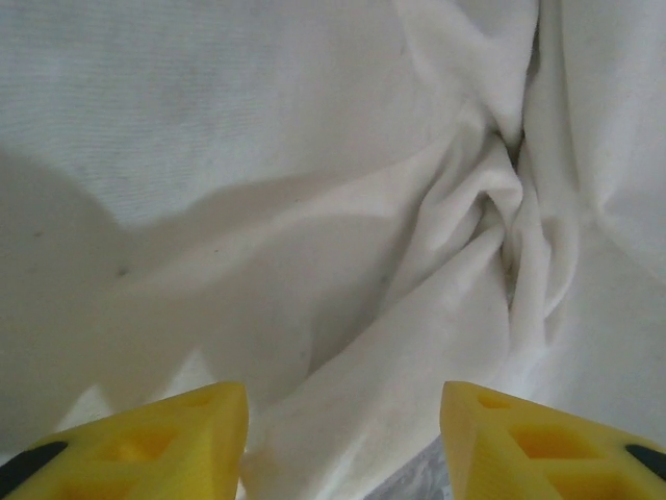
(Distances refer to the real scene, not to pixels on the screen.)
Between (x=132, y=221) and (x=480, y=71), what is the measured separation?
13.2 cm

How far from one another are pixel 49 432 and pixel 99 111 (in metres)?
0.07

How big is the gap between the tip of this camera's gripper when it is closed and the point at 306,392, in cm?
3.3

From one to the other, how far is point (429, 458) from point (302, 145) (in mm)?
207

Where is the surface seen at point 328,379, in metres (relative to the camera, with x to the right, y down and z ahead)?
(-0.003, 0.040, 0.126)

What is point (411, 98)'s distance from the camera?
0.468ft

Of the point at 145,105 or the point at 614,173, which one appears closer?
the point at 145,105

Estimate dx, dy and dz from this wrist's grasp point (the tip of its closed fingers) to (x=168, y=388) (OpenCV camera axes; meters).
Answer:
(-0.046, 0.001, 0.015)

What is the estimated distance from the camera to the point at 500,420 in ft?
0.23

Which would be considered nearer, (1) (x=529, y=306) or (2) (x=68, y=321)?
(2) (x=68, y=321)

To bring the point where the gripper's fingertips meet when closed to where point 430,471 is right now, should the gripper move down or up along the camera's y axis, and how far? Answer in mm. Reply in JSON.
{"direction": "down", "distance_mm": 99}

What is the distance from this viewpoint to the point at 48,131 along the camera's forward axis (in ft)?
0.25

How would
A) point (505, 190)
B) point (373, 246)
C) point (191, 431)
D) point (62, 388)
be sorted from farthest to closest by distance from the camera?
point (505, 190)
point (373, 246)
point (62, 388)
point (191, 431)

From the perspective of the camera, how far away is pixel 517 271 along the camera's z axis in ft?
0.59

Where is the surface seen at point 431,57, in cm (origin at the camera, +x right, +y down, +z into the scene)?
(3.3, -6.8, 14.4)

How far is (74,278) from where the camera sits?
85 mm

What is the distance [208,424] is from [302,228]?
66 mm

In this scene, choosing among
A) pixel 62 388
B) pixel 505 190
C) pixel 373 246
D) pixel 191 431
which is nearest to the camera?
pixel 191 431

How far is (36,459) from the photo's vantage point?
0.197 feet

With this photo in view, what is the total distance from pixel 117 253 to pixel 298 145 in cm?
5.5

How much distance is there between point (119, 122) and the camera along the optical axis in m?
0.08

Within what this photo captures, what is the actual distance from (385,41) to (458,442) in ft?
0.37

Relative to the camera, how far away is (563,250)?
172mm

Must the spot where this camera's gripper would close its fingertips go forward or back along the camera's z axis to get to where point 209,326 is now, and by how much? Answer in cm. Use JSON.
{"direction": "forward", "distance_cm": 1.9}

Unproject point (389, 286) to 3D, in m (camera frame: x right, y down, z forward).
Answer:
(0.021, 0.015, 0.164)

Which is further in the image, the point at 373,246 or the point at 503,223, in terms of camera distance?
the point at 503,223

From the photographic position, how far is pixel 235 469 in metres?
0.09
